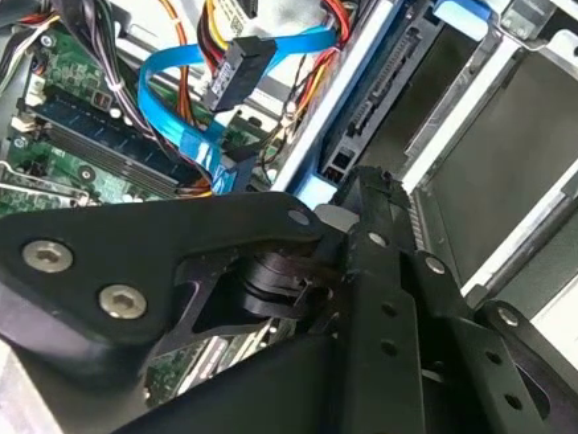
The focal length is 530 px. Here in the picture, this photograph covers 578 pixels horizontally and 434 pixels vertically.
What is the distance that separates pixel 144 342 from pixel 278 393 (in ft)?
0.064

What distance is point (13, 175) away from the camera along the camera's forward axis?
0.352m

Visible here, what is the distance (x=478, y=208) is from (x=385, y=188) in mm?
127

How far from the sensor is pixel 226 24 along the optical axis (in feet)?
0.614

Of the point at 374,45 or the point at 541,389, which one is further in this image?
the point at 374,45

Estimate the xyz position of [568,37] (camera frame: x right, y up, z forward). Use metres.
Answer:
(0.084, 0.054, 0.151)

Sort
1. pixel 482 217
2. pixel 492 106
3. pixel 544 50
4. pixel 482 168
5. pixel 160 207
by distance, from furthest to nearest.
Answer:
1. pixel 492 106
2. pixel 482 168
3. pixel 482 217
4. pixel 544 50
5. pixel 160 207

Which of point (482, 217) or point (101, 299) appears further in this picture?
point (482, 217)

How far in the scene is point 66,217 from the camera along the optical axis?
0.081 meters

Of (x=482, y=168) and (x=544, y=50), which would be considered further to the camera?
(x=482, y=168)

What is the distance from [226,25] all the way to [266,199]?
9.9cm

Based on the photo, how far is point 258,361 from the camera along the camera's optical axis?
0.254 feet

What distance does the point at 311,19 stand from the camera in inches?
12.15

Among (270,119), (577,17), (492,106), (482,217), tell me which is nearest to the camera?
(577,17)

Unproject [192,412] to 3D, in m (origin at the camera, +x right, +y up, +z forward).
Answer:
(-0.012, -0.024, 0.065)

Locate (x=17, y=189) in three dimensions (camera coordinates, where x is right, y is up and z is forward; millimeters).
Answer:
(-170, 17, 346)

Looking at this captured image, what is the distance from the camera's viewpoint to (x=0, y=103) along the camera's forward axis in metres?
0.350

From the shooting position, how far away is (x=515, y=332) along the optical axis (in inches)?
4.32

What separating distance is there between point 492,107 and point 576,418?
0.781 ft

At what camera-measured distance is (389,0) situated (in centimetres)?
16.4

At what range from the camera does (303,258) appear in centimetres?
11.0

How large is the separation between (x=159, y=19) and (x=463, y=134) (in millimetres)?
196
